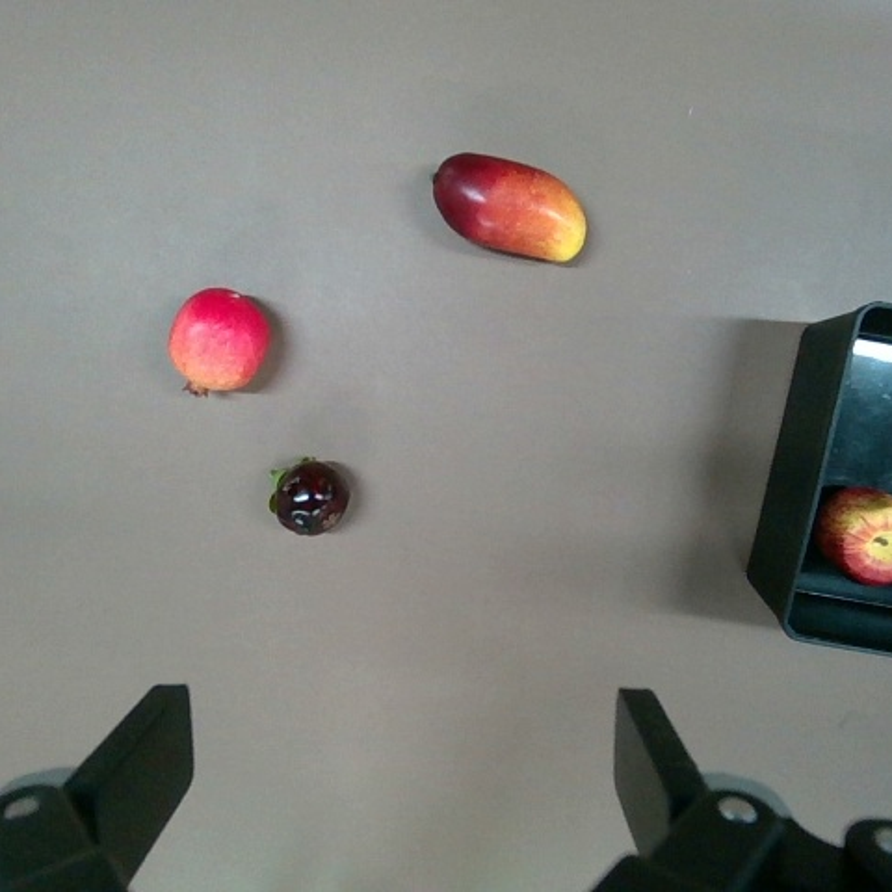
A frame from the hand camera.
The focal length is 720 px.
Q1. Between the oblong red-yellow mango-shaped fruit at pixel 506,205 and the plain pink-red round fruit at pixel 222,329, which would max() with key set to pixel x return, the plain pink-red round fruit at pixel 222,329 or the oblong red-yellow mango-shaped fruit at pixel 506,205?
A1. the oblong red-yellow mango-shaped fruit

Q2. Looking from the camera, on which side of the plain pink-red round fruit at pixel 222,329 would you fail to find the oblong red-yellow mango-shaped fruit at pixel 506,205, left or right?
A2. left

